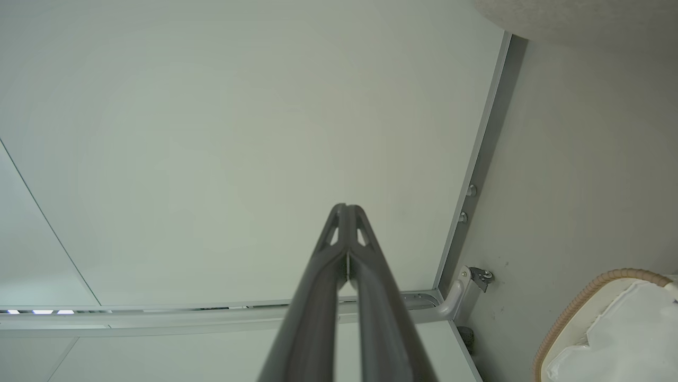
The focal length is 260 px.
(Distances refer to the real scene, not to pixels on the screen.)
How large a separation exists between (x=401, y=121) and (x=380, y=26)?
0.678ft

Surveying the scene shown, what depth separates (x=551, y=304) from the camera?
0.532m

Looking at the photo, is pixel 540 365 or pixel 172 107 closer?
pixel 540 365

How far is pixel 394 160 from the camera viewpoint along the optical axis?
2.208 ft

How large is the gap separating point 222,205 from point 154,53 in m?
0.365

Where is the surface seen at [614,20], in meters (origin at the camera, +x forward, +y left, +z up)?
(0.170, -0.196, 0.121)

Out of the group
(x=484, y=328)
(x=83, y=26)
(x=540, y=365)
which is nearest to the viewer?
(x=540, y=365)

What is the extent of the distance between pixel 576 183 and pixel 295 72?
0.594m

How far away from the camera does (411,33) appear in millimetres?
534

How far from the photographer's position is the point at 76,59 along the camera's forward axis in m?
0.493

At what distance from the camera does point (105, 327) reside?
0.779 m

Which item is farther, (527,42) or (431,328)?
(431,328)

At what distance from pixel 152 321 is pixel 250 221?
0.463 meters

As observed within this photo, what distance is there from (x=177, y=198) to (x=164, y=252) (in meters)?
0.194

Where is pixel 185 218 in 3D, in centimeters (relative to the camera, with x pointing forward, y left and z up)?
(69.0, 40.9, -7.4)

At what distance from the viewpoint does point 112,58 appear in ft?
1.644

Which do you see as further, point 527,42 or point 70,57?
point 527,42

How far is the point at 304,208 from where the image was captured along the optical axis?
0.717m

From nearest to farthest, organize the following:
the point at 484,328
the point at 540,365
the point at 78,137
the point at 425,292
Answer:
1. the point at 540,365
2. the point at 78,137
3. the point at 484,328
4. the point at 425,292

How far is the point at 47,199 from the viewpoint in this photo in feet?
2.024

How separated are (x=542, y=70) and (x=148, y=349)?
120.6cm

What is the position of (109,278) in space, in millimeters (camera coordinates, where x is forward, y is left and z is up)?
(761, 692, -265)

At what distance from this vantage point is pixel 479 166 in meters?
0.774
